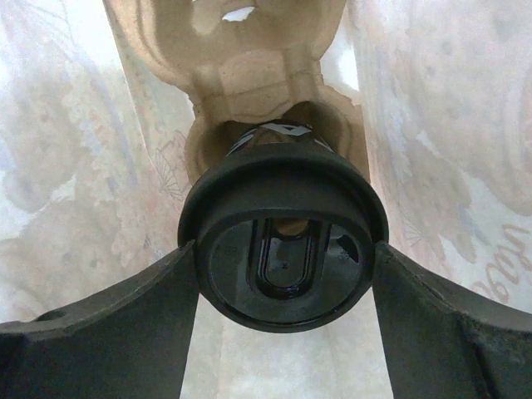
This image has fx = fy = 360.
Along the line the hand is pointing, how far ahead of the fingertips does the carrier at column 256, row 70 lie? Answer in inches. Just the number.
4.4

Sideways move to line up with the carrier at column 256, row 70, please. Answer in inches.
left 0.7

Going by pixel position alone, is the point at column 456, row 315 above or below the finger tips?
Below

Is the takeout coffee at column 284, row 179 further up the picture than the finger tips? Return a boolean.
True

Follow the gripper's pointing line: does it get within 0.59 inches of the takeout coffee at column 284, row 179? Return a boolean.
False

